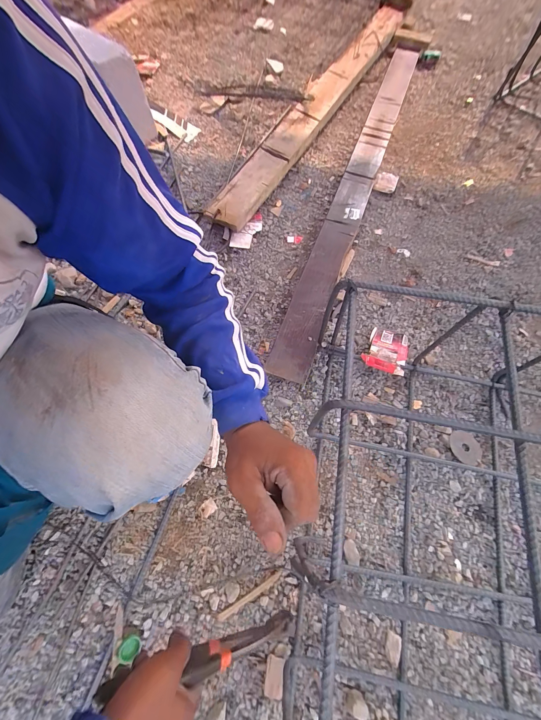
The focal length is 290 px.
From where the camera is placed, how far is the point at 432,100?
1088 mm

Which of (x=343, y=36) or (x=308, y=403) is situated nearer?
(x=308, y=403)

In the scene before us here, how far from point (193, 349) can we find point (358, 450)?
407 mm

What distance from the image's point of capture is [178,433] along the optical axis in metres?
0.210

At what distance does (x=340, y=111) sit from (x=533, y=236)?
698 millimetres

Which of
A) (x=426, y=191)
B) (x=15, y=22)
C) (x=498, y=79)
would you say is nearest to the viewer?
(x=15, y=22)

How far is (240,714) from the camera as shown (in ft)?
1.371

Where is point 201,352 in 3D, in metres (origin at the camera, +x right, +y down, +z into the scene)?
(-0.075, -0.008, 0.311)

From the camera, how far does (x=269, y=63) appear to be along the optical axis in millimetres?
948

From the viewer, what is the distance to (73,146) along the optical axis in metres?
0.173

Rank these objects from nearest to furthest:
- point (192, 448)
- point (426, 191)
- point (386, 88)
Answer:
1. point (192, 448)
2. point (426, 191)
3. point (386, 88)

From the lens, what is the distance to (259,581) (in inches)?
18.83

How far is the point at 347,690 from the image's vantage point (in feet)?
1.404

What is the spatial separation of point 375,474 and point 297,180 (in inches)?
31.48

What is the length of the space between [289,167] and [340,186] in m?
0.154

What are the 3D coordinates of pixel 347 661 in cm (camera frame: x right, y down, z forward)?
(11.7, 46.1, 43.7)

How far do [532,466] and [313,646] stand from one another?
1.680ft

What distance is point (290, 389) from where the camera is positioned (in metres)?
0.606

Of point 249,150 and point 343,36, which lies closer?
point 249,150

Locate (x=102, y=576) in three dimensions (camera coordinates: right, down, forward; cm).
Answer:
(-28.0, 36.1, 47.7)

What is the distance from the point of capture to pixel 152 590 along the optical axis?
1.560 ft

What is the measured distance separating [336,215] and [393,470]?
0.648m

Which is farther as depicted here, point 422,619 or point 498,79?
point 498,79
